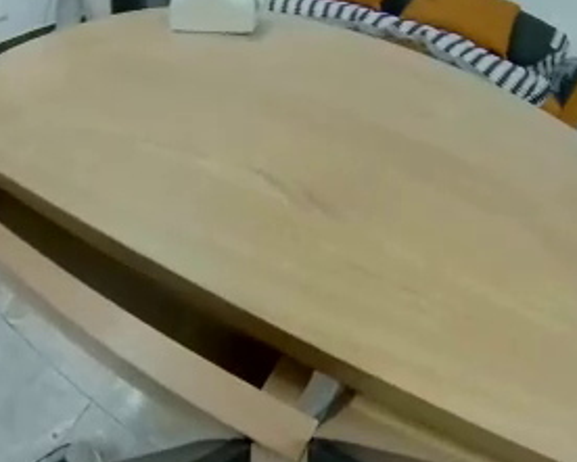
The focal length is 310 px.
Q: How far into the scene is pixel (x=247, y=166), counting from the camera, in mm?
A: ~150 mm
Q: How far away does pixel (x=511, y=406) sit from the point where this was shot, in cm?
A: ~8.1 cm
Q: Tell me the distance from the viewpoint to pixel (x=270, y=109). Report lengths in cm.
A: ~19.8 cm
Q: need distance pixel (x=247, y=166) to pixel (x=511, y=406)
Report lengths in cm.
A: ~14.5 cm
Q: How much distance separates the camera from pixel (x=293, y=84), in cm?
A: ~23.5 cm
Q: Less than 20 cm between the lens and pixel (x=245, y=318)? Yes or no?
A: yes
